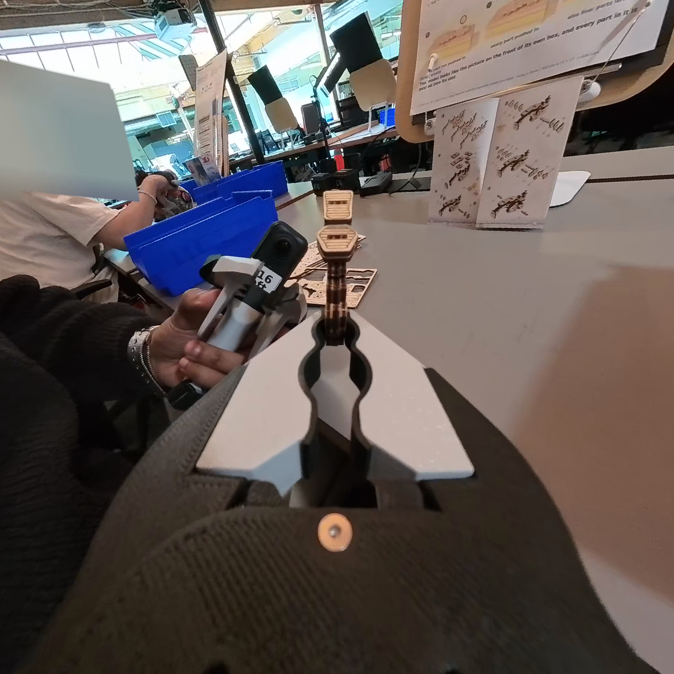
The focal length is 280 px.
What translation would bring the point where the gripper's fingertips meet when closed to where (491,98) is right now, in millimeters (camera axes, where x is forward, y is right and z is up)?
(238, 213, 315)

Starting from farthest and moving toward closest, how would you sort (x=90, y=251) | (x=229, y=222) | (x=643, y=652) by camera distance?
(x=90, y=251), (x=229, y=222), (x=643, y=652)

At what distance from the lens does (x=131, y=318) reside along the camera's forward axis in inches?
11.67

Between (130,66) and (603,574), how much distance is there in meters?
7.211

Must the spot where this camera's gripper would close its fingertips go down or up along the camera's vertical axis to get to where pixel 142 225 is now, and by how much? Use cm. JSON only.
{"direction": "up", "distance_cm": 36.2}

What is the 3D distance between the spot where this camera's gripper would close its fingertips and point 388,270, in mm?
283

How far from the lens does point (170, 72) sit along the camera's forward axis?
4807mm

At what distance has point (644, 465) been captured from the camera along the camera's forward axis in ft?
0.520

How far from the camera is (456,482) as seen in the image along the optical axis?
0.062 metres

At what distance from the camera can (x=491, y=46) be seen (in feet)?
1.264

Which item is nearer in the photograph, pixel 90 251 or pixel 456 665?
pixel 456 665

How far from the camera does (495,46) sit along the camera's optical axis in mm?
383

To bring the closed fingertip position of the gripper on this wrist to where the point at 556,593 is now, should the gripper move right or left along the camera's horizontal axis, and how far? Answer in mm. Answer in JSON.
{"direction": "right", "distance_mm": 36}

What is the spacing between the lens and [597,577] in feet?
0.429

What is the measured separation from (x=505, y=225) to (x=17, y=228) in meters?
1.275

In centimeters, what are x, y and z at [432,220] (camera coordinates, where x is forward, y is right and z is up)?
(49.7, 16.8, 20.4)

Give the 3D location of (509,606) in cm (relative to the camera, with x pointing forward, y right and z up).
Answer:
(4.2, 2.6, -4.0)

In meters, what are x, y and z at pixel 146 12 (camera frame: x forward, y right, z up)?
(4.435, -2.992, 5.090)

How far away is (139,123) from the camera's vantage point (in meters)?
4.861

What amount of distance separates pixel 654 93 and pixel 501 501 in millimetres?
2432

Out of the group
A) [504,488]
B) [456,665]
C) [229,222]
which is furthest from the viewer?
[229,222]

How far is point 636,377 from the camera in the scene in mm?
198

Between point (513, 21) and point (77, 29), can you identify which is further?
point (77, 29)

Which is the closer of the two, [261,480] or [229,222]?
[261,480]

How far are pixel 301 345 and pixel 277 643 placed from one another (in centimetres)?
7.6

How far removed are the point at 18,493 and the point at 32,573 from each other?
4.6cm

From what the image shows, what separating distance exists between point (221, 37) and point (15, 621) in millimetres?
2016
